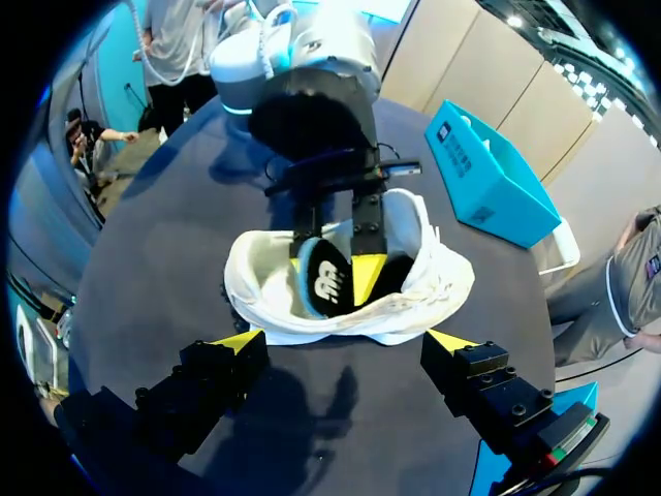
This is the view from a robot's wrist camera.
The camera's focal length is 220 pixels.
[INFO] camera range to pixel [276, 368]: 7.7 in
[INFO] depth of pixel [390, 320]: 7.5 in
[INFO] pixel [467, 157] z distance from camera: 14.7 in
